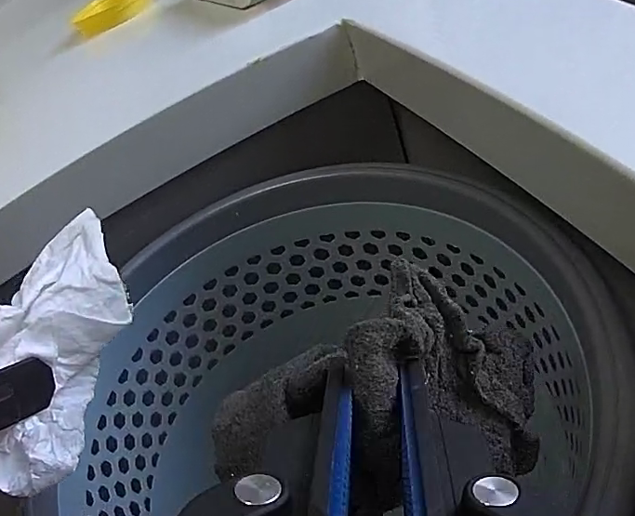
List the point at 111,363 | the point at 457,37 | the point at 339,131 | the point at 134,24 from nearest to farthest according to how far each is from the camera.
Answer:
the point at 457,37
the point at 111,363
the point at 339,131
the point at 134,24

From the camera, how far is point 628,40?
18.5 cm

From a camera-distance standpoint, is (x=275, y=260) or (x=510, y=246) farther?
(x=275, y=260)

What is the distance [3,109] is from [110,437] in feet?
0.859

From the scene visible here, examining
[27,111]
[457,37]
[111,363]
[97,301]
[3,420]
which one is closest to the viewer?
[3,420]

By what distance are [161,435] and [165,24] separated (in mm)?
277

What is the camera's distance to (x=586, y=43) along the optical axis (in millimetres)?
192

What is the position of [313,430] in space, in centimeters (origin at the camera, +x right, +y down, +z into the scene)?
(-0.1, 3.1, 10.0)

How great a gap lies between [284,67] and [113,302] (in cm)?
14.6

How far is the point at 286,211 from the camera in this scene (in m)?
0.307

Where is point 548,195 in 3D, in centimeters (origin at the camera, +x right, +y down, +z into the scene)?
(8.0, -2.2, 18.7)

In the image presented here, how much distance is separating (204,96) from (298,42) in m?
0.054

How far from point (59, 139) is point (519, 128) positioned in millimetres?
235

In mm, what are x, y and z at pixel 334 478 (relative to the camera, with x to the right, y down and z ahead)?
(2, 34, 84)

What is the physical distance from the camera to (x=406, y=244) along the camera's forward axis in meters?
0.300

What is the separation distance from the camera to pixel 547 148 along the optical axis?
0.172 meters

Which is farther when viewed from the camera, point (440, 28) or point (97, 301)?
point (440, 28)

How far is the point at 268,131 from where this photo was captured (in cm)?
29.7

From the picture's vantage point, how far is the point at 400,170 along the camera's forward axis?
0.274m

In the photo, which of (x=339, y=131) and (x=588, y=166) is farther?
(x=339, y=131)

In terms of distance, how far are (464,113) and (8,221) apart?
22.2 centimetres

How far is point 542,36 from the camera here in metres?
0.204

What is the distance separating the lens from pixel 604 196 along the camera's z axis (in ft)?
0.510
